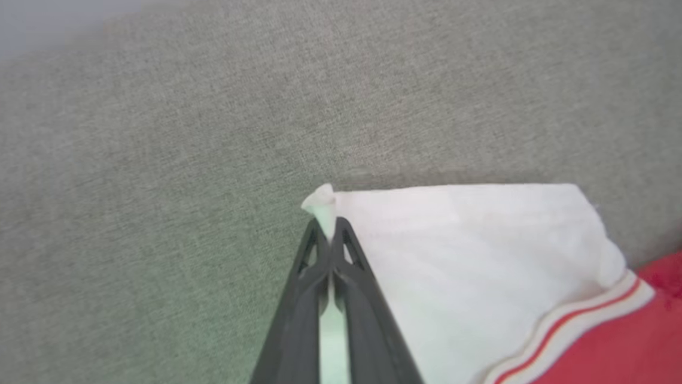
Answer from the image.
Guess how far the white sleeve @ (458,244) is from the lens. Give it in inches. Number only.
5.3
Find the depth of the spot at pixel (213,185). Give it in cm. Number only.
13.6
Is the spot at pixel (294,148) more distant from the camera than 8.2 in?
no
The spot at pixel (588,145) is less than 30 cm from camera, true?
yes
